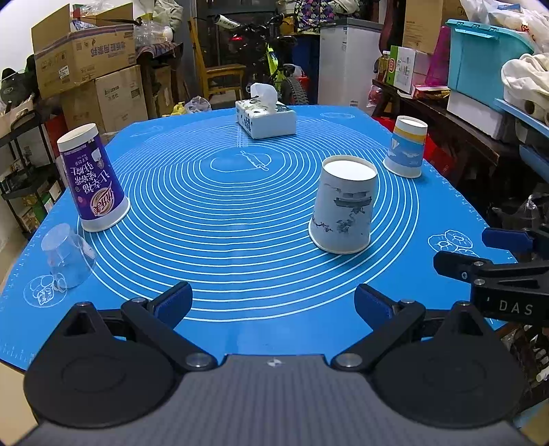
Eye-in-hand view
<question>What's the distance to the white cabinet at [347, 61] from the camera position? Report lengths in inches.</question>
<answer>49.5 in</answer>
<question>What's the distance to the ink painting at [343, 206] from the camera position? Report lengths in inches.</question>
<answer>8.5 in</answer>
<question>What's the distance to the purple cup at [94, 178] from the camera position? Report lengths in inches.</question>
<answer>9.6 in</answer>
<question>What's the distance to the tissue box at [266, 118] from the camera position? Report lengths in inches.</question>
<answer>17.4 in</answer>
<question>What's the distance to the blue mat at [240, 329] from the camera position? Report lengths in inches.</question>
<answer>7.3 in</answer>
